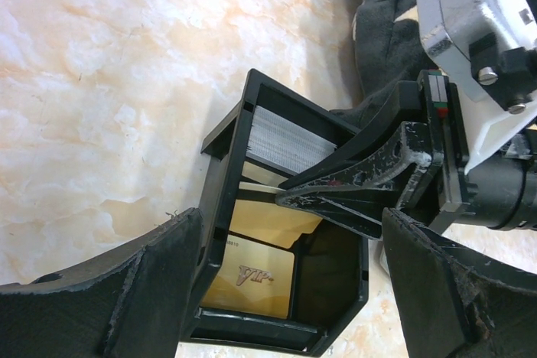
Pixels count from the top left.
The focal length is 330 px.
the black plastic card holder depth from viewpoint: 0.260m
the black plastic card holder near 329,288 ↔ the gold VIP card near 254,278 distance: 0.061m
